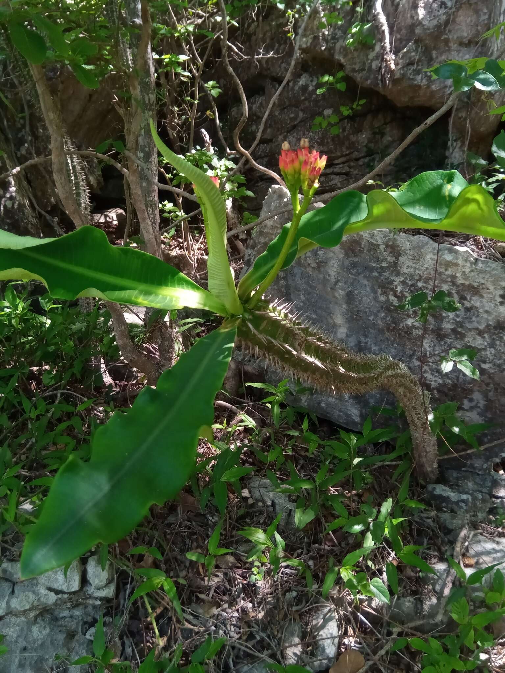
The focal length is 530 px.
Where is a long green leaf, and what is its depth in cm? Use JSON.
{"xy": [130, 459], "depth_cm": 48.1}
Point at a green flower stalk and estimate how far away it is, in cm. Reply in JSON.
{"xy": [294, 178], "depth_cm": 52.3}
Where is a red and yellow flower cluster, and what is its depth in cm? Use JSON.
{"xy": [301, 166], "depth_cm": 51.5}
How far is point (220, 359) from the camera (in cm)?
56.0
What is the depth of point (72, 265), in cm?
60.3
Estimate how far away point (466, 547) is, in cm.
74.6
